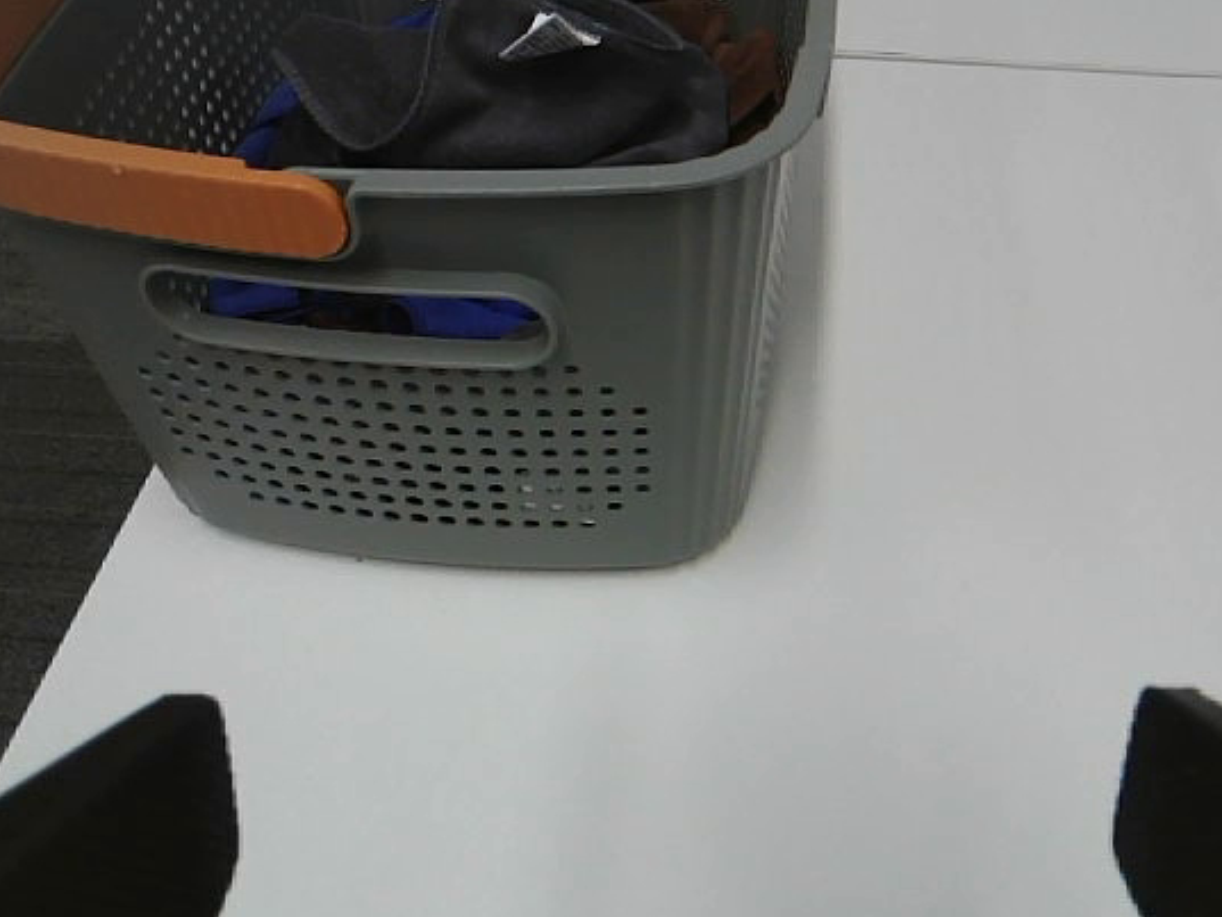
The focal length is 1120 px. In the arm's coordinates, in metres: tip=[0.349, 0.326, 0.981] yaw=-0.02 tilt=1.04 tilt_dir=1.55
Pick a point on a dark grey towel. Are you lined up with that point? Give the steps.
Dark grey towel: pixel (504, 96)
Going straight down, the gripper lands: below the image
Offset right in the image: about -0.065 m
Offset up in the image: about 0.341 m
Image right, in the arm's axes = (cos(yaw), sin(yaw)) = (cos(-0.02), sin(-0.02)) = (1.000, -0.020)
Image up, in the arm's axes = (-sin(yaw), cos(yaw)) = (0.020, 1.000)
Move = offset right * image right + offset up * image up = -0.065 * (1.000, -0.020) + 0.341 * (0.020, 1.000) = (-0.058, 0.342) m
New position = tip + move = (0.349, 0.326) + (-0.058, 0.342) = (0.291, 0.668) m
Distance to move = sqrt((-0.058)^2 + 0.342^2) = 0.347 m
Lined up (within 0.02 m)? 0.347 >= 0.02, so no
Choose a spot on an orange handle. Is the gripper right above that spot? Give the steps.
Orange handle: pixel (149, 183)
Going straight down, the gripper lands: below the image
Offset right in the image: about -0.135 m
Offset up in the image: about 0.190 m
Image right, in the arm's axes = (cos(yaw), sin(yaw)) = (cos(-0.02), sin(-0.02)) = (1.000, -0.020)
Image up, in the arm's axes = (-sin(yaw), cos(yaw)) = (0.020, 1.000)
Move = offset right * image right + offset up * image up = -0.135 * (1.000, -0.020) + 0.190 * (0.020, 1.000) = (-0.131, 0.193) m
New position = tip + move = (0.349, 0.326) + (-0.131, 0.193) = (0.218, 0.519) m
Distance to move = sqrt((-0.131)^2 + 0.193^2) = 0.233 m
Lined up (within 0.02 m)? 0.233 >= 0.02, so no
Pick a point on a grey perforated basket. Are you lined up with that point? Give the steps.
Grey perforated basket: pixel (458, 415)
Going straight down, the gripper lands: below the image
Offset right in the image: about -0.069 m
Offset up in the image: about 0.192 m
Image right, in the arm's axes = (cos(yaw), sin(yaw)) = (cos(-0.02), sin(-0.02)) = (1.000, -0.020)
Image up, in the arm's axes = (-sin(yaw), cos(yaw)) = (0.020, 1.000)
Move = offset right * image right + offset up * image up = -0.069 * (1.000, -0.020) + 0.192 * (0.020, 1.000) = (-0.065, 0.193) m
New position = tip + move = (0.349, 0.326) + (-0.065, 0.193) = (0.284, 0.519) m
Distance to move = sqrt((-0.065)^2 + 0.193^2) = 0.204 m
Lined up (within 0.02 m)? 0.204 >= 0.02, so no
